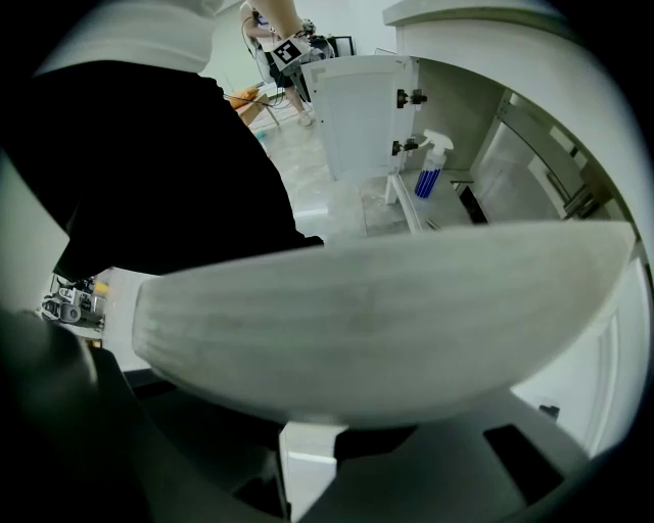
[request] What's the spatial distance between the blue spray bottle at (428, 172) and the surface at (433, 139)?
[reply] Somewhere around 10 cm.
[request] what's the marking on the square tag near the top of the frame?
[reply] It's a black-and-white, fiducial-style square pattern.
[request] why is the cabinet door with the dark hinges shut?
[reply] It isn't shut, it's open.
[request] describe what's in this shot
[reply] A fisheye view from a gripper in a white room, with a big pale curved object up close, someone in black on the left, and an open white cabinet with a spray bottle inside.
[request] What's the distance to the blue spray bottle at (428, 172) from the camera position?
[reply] It's 39 cm away.
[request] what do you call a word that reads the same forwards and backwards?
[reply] It's called a palindrome.
